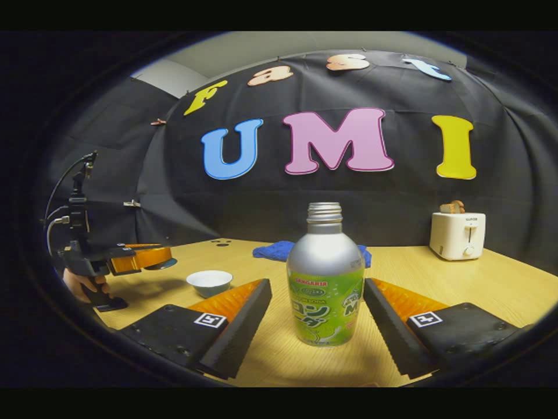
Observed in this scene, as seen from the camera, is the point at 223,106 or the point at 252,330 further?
the point at 223,106

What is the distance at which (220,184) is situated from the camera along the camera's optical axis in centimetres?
76.6

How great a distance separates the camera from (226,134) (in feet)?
2.332

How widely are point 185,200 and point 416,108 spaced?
3.581 ft

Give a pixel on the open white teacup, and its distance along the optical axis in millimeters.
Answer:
(209, 281), 305 millimeters

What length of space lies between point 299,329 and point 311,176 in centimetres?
54.0

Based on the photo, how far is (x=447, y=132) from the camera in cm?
36.4

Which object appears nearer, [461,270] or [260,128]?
[461,270]

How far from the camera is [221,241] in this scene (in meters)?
0.835

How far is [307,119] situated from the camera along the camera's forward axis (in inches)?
23.17

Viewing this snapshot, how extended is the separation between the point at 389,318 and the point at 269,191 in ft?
2.103

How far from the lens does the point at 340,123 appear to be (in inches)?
21.35

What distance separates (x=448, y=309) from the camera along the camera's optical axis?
0.055 meters

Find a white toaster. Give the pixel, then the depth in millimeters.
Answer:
[457,235], 285 millimeters

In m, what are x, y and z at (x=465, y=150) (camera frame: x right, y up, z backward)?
(0.582, 0.234, -0.337)

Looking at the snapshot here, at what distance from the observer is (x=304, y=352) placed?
0.478 ft

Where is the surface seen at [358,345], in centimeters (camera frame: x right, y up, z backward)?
(7.9, -17.7, -14.1)

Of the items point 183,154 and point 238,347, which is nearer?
point 238,347

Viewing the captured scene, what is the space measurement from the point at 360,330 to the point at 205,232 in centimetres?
81.4
